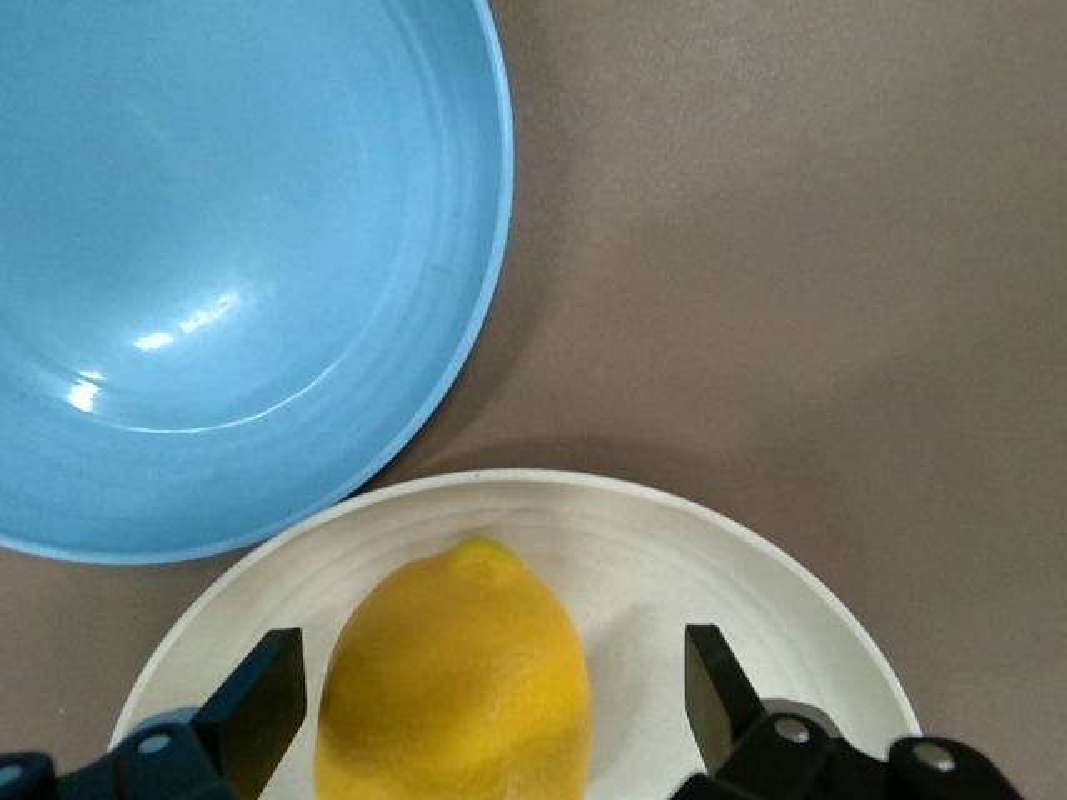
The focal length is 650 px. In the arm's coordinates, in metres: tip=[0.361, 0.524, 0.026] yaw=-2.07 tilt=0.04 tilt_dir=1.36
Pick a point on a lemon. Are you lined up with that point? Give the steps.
Lemon: at (459, 684)
Going straight down, the gripper lands at: (495, 637)
Gap right in the image: about -0.005 m
Gap up in the image: about 0.005 m (measured parallel to the ground, though from here the point appears below the landing spot)
Image right, in the arm's axes = (cos(yaw), sin(yaw)) = (cos(-2.07), sin(-2.07)) = (-0.479, -0.878)
Image up, in the arm's axes = (-sin(yaw), cos(yaw)) = (0.878, -0.479)
Move = gap right * image right + gap up * image up = -0.005 * (-0.479, -0.878) + 0.005 * (0.878, -0.479) = (0.007, 0.002) m
Goal = tip + move = (0.361, 0.524) + (0.007, 0.002) = (0.368, 0.526) m
Distance to move = sqrt(0.007^2 + 0.002^2) = 0.007 m
Lined up (within 0.02 m)? 0.007 < 0.02, so yes
